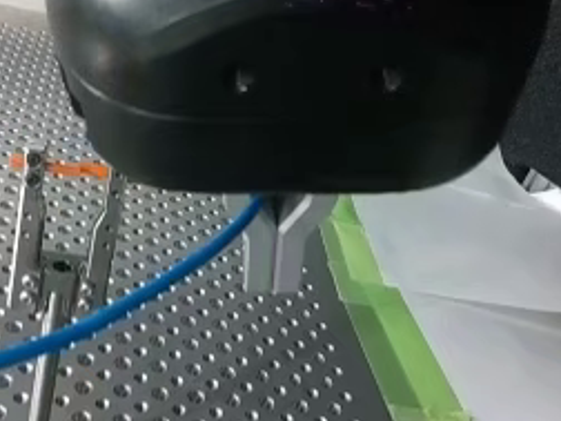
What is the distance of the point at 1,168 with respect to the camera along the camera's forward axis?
0.492 m

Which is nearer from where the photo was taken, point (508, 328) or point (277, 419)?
point (277, 419)

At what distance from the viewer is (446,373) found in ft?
1.443

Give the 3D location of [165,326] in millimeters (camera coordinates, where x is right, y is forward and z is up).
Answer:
(-68, 397, -69)

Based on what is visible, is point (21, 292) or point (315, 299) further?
point (315, 299)

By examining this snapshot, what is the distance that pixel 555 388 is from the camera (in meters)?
0.466

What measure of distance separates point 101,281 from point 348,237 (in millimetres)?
348

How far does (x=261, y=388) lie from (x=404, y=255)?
0.731 ft

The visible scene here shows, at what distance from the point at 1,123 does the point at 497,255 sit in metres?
0.446

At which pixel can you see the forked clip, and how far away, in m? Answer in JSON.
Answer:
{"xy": [30, 230], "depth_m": 0.210}

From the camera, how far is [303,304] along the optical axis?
45.7cm

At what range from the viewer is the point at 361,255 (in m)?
0.535

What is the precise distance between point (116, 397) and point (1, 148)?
263 mm

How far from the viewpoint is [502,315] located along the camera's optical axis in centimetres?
52.8

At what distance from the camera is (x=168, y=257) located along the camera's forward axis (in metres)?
0.456

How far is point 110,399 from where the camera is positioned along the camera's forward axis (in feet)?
1.106

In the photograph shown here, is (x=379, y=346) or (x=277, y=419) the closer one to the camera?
(x=277, y=419)

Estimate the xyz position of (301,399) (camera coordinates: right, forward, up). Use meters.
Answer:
(0.012, 0.380, -0.107)
